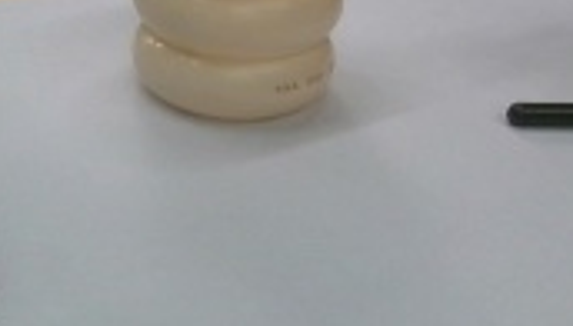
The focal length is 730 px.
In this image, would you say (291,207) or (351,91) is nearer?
(291,207)

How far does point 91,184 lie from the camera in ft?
0.97

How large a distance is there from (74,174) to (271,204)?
0.272ft

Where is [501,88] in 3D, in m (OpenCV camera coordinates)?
(0.120, -0.042, 0.408)

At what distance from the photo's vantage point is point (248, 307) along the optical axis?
0.25m

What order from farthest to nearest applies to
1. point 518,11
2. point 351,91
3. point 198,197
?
1. point 518,11
2. point 351,91
3. point 198,197

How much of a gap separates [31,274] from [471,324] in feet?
0.50

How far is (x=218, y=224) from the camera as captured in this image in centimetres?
28.2

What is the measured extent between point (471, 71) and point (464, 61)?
0.01 metres

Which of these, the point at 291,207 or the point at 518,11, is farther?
the point at 518,11

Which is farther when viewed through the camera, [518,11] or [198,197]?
[518,11]

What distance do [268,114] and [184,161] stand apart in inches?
1.94

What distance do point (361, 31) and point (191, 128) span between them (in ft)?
0.54

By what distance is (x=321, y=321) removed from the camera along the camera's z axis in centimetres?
24.4

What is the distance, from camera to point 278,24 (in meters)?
0.32

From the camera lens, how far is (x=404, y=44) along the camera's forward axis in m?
0.45

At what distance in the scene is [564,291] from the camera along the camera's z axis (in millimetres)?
269

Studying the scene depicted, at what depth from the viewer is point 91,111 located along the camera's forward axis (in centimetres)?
34.3

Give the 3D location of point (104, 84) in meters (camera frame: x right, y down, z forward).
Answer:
(-0.094, -0.040, 0.367)

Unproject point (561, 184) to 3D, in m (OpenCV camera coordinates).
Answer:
(0.123, 0.009, 0.329)

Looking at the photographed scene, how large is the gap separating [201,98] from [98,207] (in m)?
0.08

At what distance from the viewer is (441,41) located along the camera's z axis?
0.46 meters

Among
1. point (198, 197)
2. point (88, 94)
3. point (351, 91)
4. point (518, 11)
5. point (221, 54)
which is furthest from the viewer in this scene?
point (518, 11)
